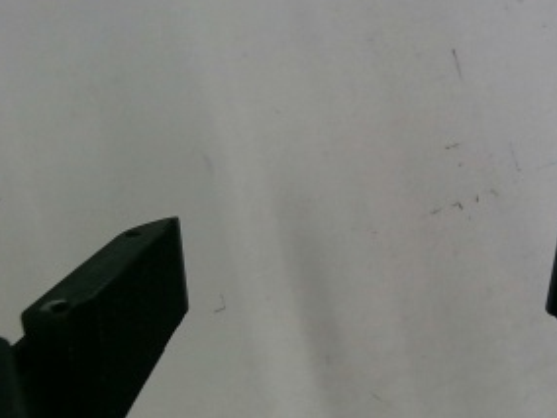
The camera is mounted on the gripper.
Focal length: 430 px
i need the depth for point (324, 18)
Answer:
I'd estimate 19.8 centimeters.
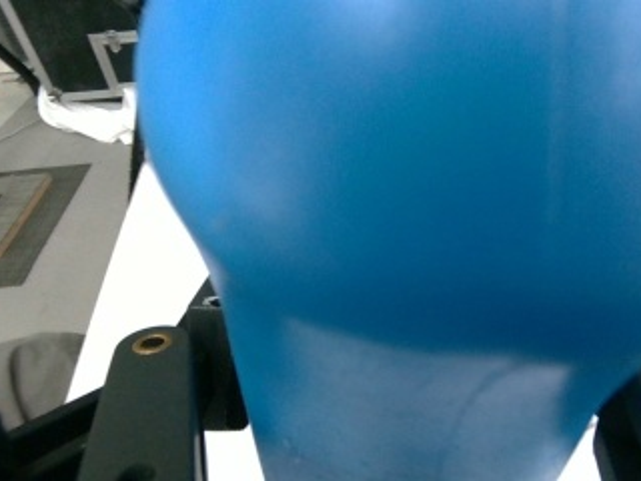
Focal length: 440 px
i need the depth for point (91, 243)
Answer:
I'd estimate 133.1 centimeters.
